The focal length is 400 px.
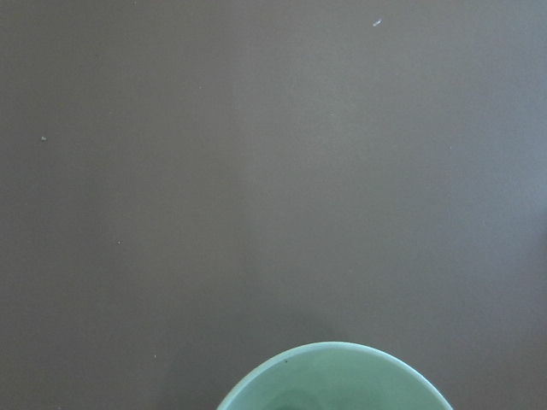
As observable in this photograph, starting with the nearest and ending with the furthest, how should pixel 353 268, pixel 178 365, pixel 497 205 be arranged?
pixel 178 365 → pixel 353 268 → pixel 497 205

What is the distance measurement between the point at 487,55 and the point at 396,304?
23.2 cm

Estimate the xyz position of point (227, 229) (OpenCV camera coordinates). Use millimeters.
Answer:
(-31, 15, 269)

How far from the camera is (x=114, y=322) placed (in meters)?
0.243

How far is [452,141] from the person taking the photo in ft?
1.006

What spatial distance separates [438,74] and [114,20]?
0.267 m

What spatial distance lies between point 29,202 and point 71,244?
0.138ft

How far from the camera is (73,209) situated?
10.41 inches

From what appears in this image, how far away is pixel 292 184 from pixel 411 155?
9.4cm

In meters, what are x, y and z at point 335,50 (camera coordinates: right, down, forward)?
(0.050, -0.129, 0.326)

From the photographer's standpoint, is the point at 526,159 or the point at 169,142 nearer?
the point at 169,142

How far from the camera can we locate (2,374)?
0.229m

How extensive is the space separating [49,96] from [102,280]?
5.73 inches

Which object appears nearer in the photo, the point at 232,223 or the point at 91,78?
the point at 232,223

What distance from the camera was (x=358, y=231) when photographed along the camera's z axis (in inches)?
10.85

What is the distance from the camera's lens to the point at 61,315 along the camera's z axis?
0.794ft

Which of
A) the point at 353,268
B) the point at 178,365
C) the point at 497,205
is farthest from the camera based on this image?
the point at 497,205

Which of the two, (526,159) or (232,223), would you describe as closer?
(232,223)

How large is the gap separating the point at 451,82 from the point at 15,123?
335 millimetres

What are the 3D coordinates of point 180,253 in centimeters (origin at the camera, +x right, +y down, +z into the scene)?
(-6.1, 3.0, 26.1)

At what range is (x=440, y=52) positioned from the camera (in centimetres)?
33.5

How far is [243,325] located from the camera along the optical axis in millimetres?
249

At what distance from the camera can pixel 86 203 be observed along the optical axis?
26.7 centimetres
